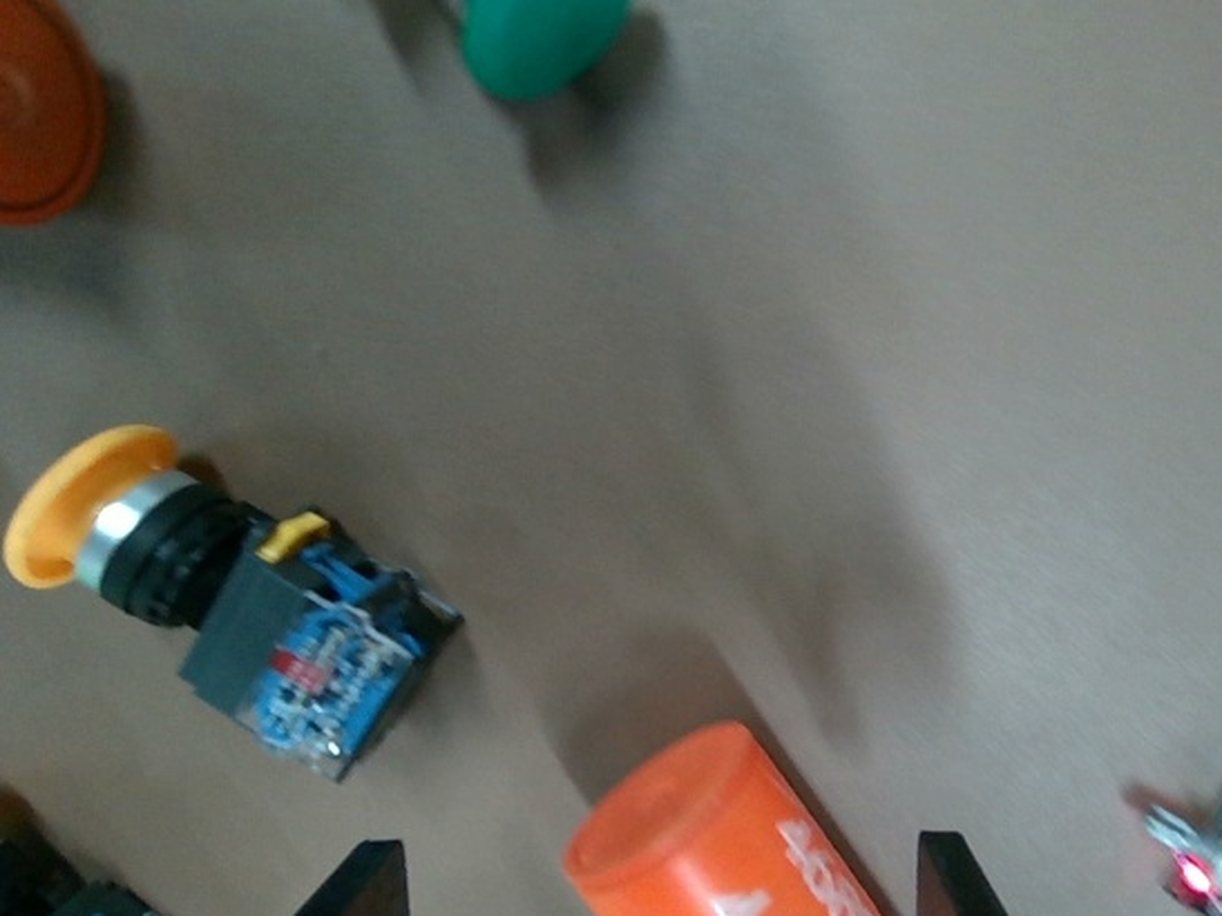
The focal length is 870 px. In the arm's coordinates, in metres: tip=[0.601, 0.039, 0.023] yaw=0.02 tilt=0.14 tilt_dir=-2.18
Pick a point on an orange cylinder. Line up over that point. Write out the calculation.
Orange cylinder: pixel (771, 897)
Going straight down, the gripper lands at: (668, 855)
Offset right in the image ≈ 0.020 m
Offset up in the image ≈ -0.005 m
Image right, in the arm's axes = (cos(yaw), sin(yaw)) = (cos(0.02), sin(0.02)) = (1.000, 0.020)
Image up, in the arm's axes = (-sin(yaw), cos(yaw)) = (-0.020, 1.000)
Move = offset right × image right + offset up × image up = 0.020 × (1.000, 0.020) + (-0.005) × (-0.020, 1.000) = (0.020, -0.005) m
New position = tip + move = (0.601, 0.039) + (0.020, -0.005) = (0.621, 0.034) m
Distance to move = √(0.020² + (-0.005)²) = 0.021 m
Lined up to begin with (within 0.02 m)? 0.021 ≥ 0.02, so no
